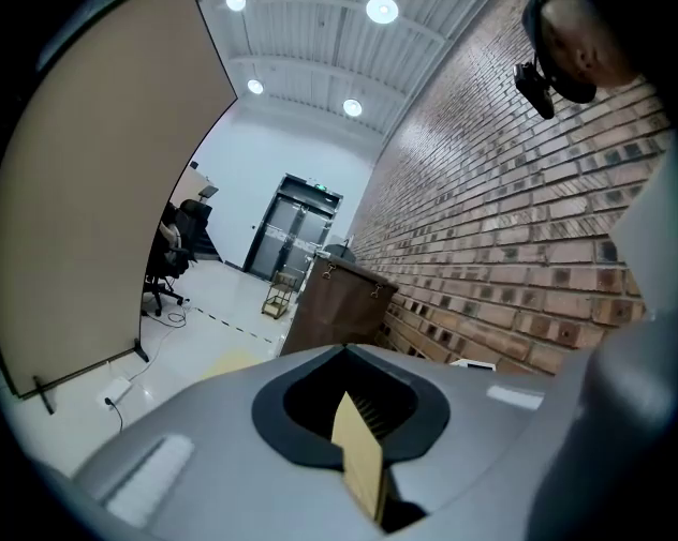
The spot at pixel (330, 304) or the spot at pixel (319, 170): which one is nearer the camera? spot at pixel (330, 304)
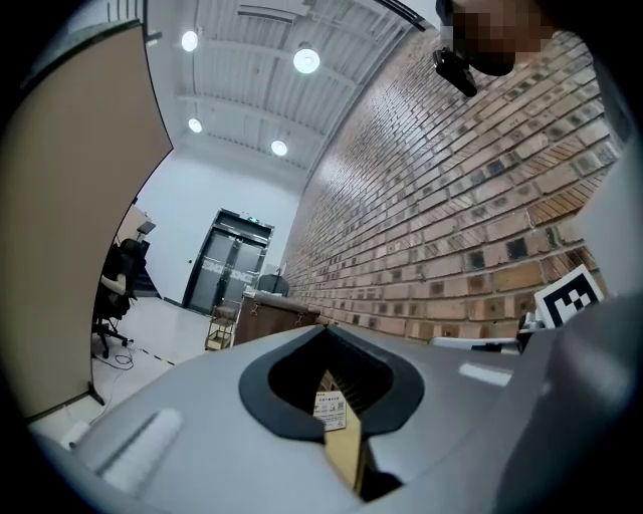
The spot at pixel (387, 303) or the spot at pixel (363, 121): which one is nearer the camera? spot at pixel (387, 303)
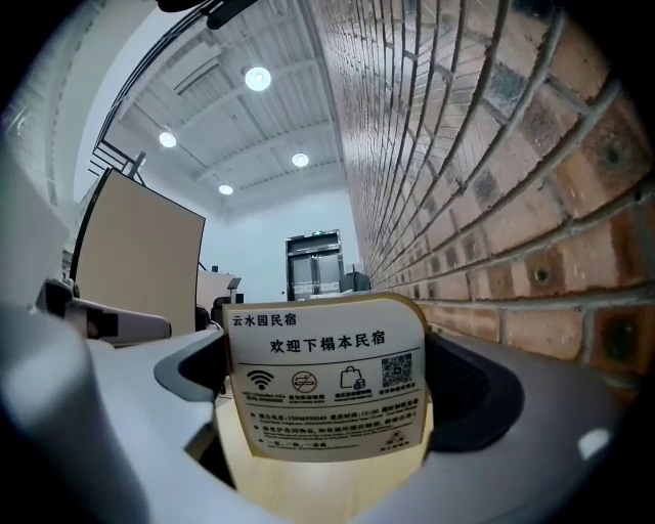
The spot at pixel (241, 232) or the spot at pixel (409, 390): which one is nearer the camera? spot at pixel (409, 390)
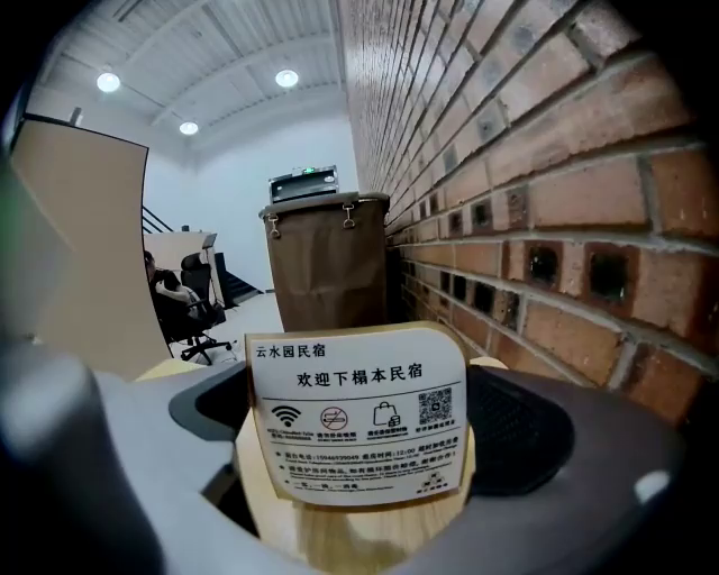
The spot at pixel (490, 313) or the card stand located at (355, 418): which one is nearer the camera? card stand located at (355, 418)
